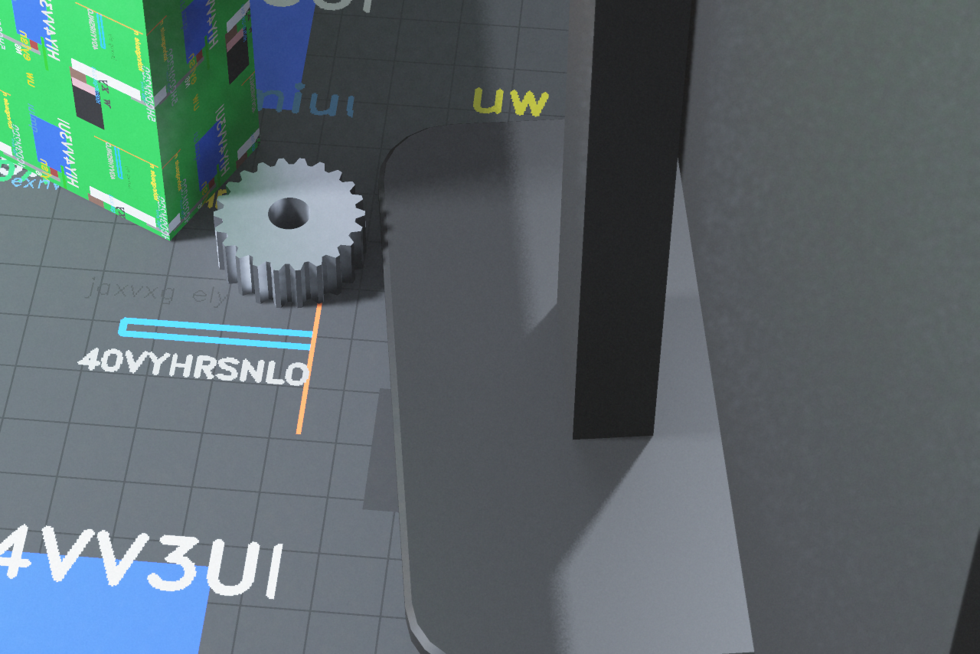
[request] Compute the norm of the vector from point <406, 166> to the gear @ <290, 233>. Use a full sentence.
[reply] The estimated distance from the gear @ <290, 233> to point <406, 166> is 2.1 inches.
[request] What is the distance between the camera and the gear @ <290, 233>? Use a full sentence.
[reply] The estimated depth of the gear @ <290, 233> from the camera is 36.4 inches.
[request] From the camera, how far is point <686, 414>? Use a full sentence.
[reply] The range from the camera to point <686, 414> is 35.1 inches.
[request] Which has more distance from the camera: point <591, 252> or point <556, 132>? Use a full sentence.
[reply] For point <556, 132> versus point <591, 252>, the deeper object is point <556, 132>.
